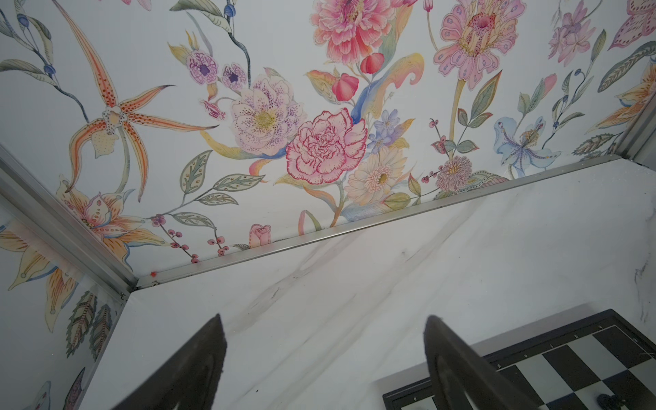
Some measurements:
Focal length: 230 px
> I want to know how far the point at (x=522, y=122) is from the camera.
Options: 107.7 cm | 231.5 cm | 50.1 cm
50.1 cm
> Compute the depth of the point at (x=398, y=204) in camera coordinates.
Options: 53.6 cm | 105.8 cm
53.6 cm
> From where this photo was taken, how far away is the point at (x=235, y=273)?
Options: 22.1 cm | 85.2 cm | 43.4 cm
43.4 cm
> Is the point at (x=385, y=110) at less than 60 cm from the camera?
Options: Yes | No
Yes
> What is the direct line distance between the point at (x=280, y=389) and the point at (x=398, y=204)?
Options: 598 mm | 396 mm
396 mm
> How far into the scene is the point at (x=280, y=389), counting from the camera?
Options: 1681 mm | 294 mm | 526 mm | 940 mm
294 mm
